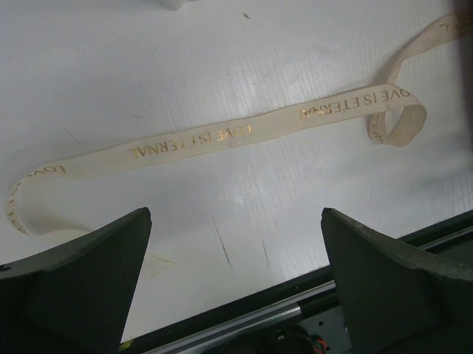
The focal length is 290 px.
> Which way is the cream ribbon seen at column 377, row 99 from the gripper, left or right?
Measured against the claw, the cream ribbon seen at column 377, row 99 lies right.
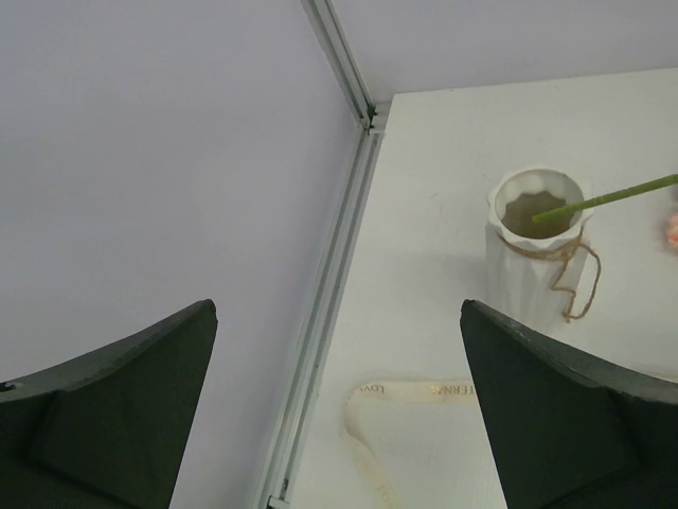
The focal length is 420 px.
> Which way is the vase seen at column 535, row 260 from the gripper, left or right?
Measured against the claw, the vase seen at column 535, row 260 lies right.
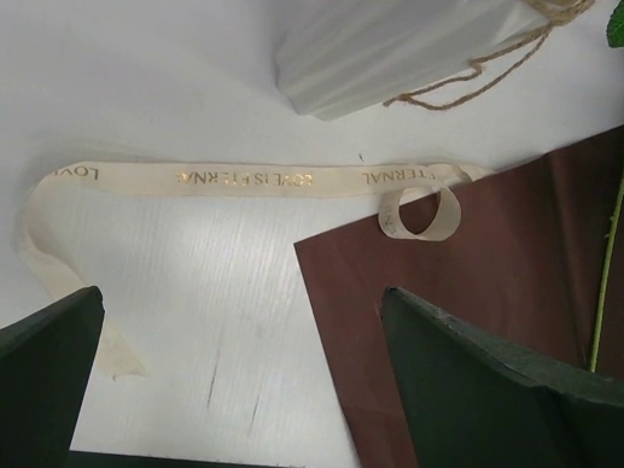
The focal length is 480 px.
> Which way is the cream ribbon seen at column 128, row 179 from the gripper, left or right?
Measured against the claw, the cream ribbon seen at column 128, row 179 lies left.
